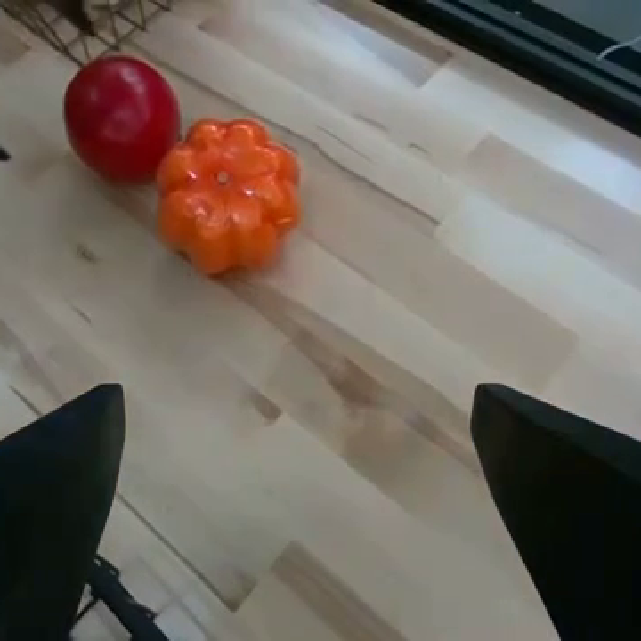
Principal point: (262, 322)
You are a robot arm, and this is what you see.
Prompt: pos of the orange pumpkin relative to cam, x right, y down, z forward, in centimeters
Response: (-1.5, -7.2, 29.1)

